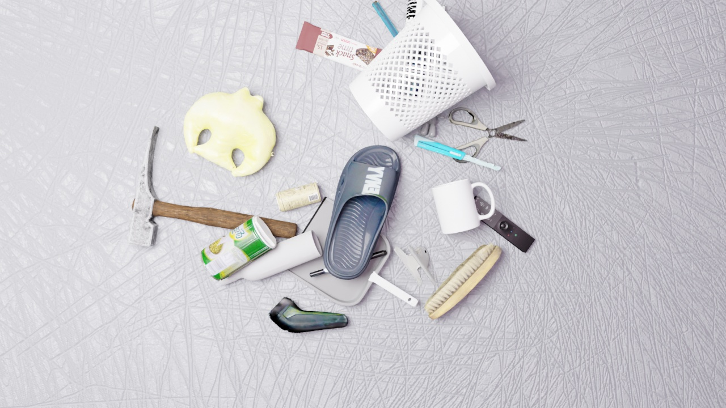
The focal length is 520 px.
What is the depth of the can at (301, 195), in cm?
98.2
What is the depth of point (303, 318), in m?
0.96
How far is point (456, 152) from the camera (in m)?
1.01
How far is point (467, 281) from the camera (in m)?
0.99
